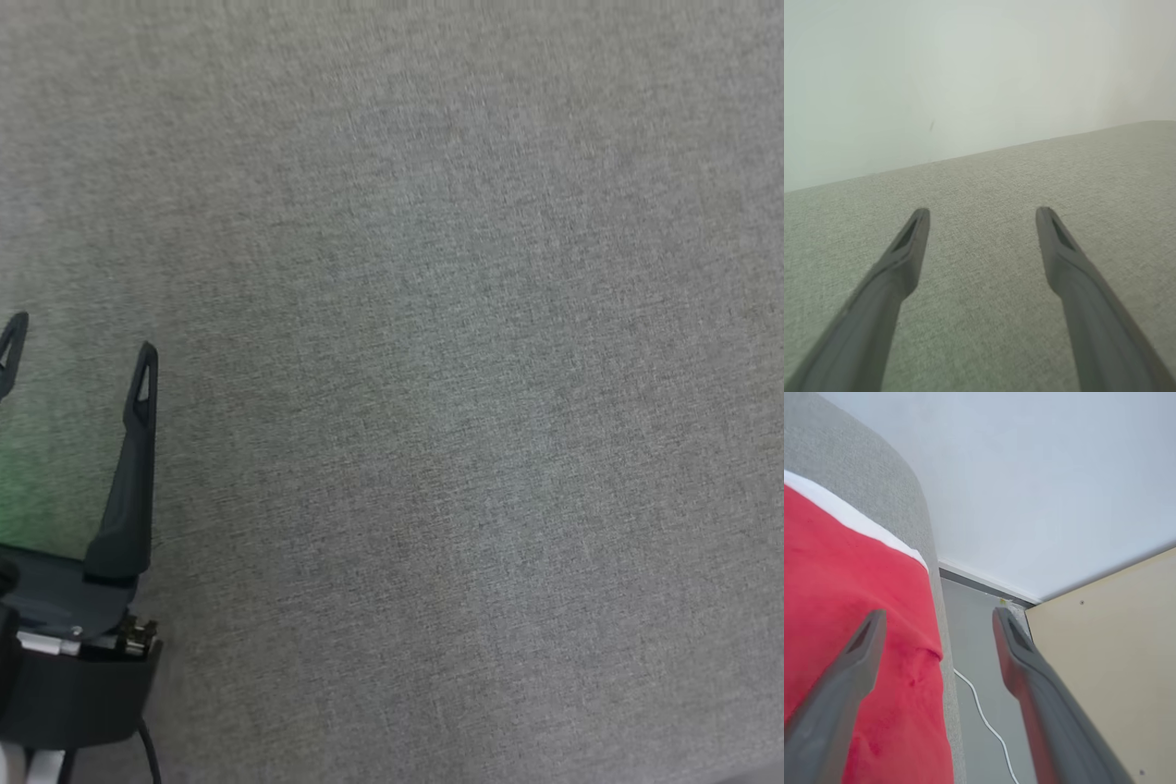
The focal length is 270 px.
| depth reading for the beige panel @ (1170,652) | 0.662 metres |
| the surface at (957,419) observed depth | 0.408 metres |
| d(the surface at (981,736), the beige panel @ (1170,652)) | 0.492 metres |
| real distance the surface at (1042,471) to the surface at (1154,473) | 0.228 metres |
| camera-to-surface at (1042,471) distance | 0.520 metres |
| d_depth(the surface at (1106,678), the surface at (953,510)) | 0.193 metres |
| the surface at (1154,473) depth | 0.563 metres |
